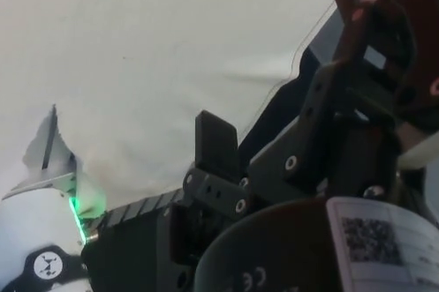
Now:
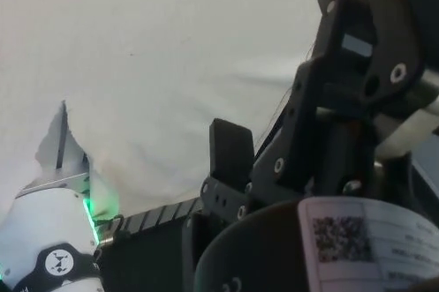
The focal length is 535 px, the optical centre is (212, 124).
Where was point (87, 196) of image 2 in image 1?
[73, 194]
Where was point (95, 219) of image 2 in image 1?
[81, 217]
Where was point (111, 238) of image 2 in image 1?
[96, 235]
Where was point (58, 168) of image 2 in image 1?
[44, 168]
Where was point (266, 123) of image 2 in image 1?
[249, 119]
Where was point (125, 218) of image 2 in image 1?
[108, 212]
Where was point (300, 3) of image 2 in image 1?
[292, 5]
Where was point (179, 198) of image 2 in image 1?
[162, 189]
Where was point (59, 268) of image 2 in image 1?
[48, 271]
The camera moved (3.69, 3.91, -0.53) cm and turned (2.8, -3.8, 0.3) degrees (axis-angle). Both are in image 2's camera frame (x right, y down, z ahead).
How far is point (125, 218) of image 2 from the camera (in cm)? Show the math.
Same point in image 1: (108, 212)
Lens distortion: small
With the camera's turn undone = (108, 212) rotated by (-2.8, 3.8, -0.3) degrees = (144, 238)
Disparity in y = 238 − 218 = 20 px
Pixels from centre = 238 − 124 = 114 px
Depth = (focal length × move down − pixels from centre × move ahead) ÷ disparity = (535 × 3.91 − 114 × (-0.53)) ÷ 20 = (2091.85 − (-60.42)) ÷ 20 = 2152.27 ÷ 20 = 107.6 cm
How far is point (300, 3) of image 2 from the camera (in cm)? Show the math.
Same point in image 1: (292, 5)
Lens distortion: small
With the camera's turn undone = (292, 5) rotated by (-2.8, 3.8, -0.3) degrees = (327, 30)
Disparity in x = 327 − 300 = 27 px
Pixels from centre = 327 − 212 = 115 px
Depth = (focal length × move right − pixels from centre × move ahead) ÷ disparity = (535 × 3.69 − 115 × (-0.53)) ÷ 27 = (1974.15 − (-60.95)) ÷ 27 = 2035.1 ÷ 27 = 75.4 cm
